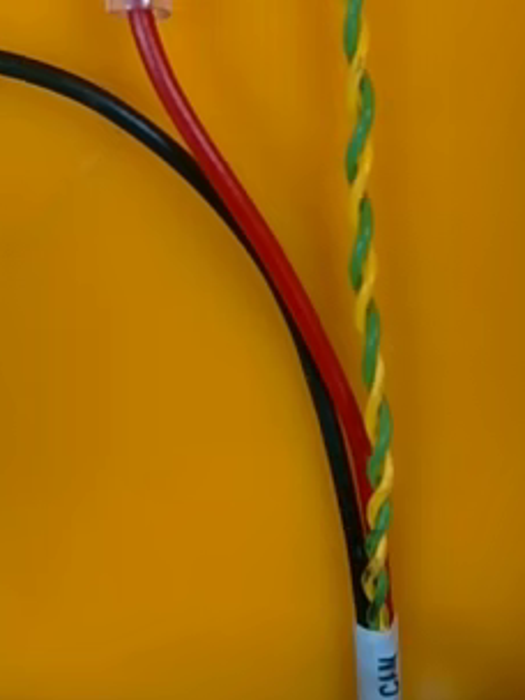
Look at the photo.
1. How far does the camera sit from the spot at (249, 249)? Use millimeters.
81 millimeters
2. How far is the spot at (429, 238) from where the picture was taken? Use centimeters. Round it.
8 centimeters
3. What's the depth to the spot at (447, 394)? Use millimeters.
89 millimeters
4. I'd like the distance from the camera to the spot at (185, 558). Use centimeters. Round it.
9 centimeters
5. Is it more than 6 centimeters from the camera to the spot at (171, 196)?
Yes
